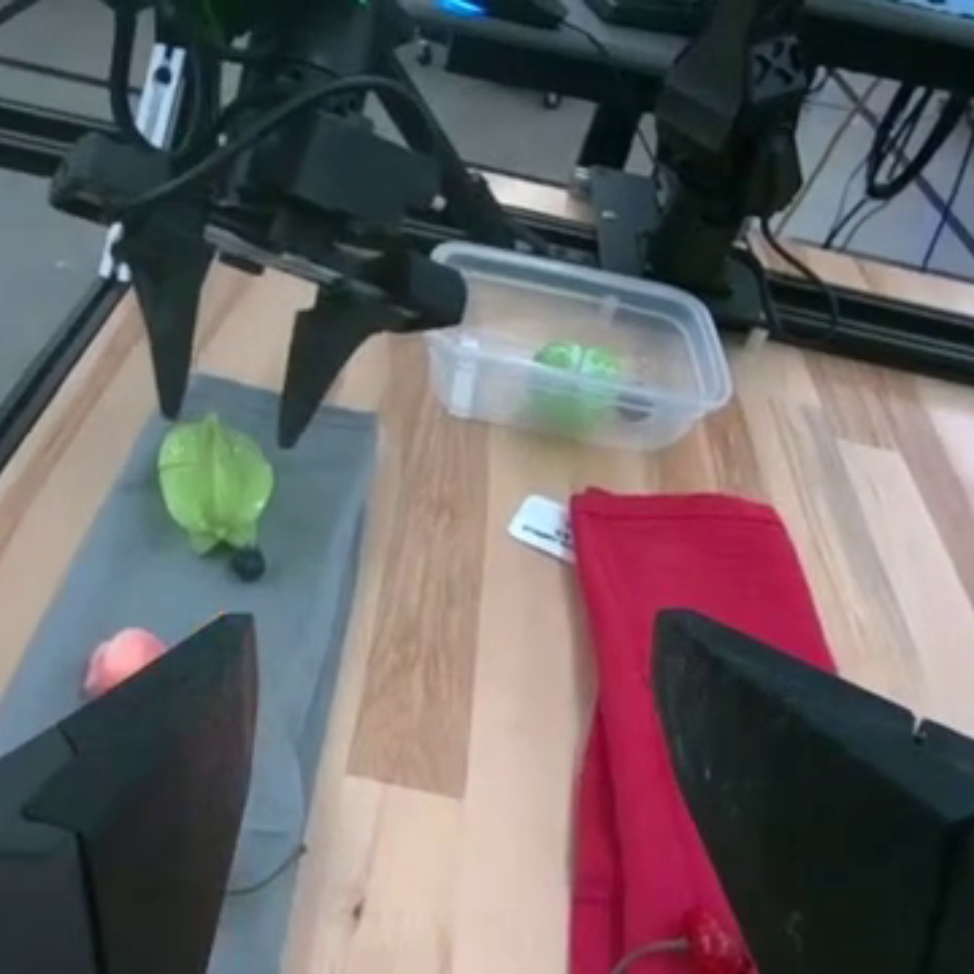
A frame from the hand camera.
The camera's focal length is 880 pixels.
### Which border of the frame, right or left, lies furthest from the round green toy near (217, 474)?
right

### Sliding the round green toy straight sideways out of the frame, which way is the longer trip, left or right?
right

